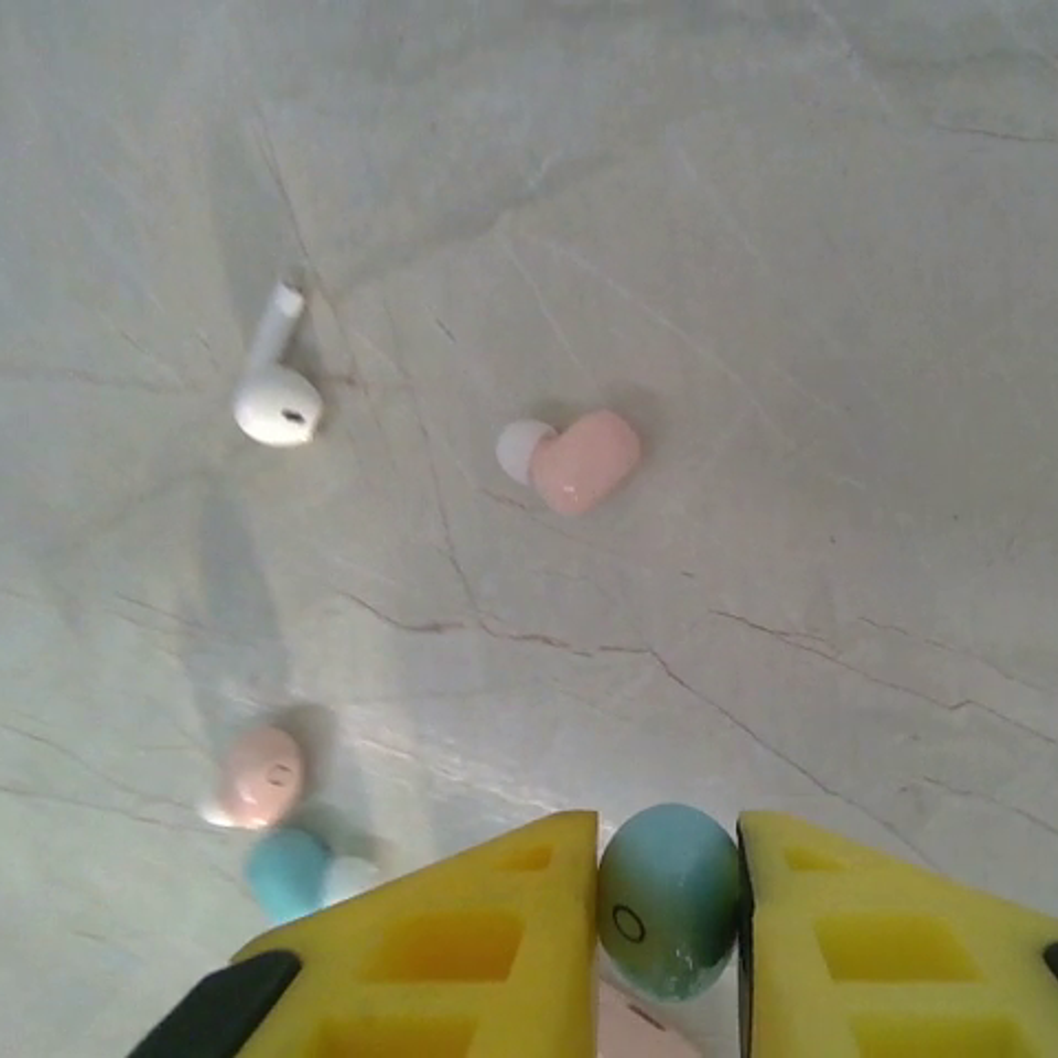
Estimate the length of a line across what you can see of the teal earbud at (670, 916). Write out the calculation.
True size ≈ 1.9 cm
Edge pixels: (670, 803), (670, 1001)
Apparent size = 1001 - 803 = 198 px
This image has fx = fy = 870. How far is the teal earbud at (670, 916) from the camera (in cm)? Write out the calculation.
Depth = focal length * true size / apparent size = 870 * 1.9 / 198 = 8.3 cm
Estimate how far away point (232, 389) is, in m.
0.183
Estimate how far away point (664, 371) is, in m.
0.167
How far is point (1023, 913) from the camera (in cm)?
6.8
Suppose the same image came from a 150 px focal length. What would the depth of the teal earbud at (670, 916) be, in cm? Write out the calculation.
Depth = focal length * true size / apparent size = 150 * 1.9 / 198 = 1.4 cm
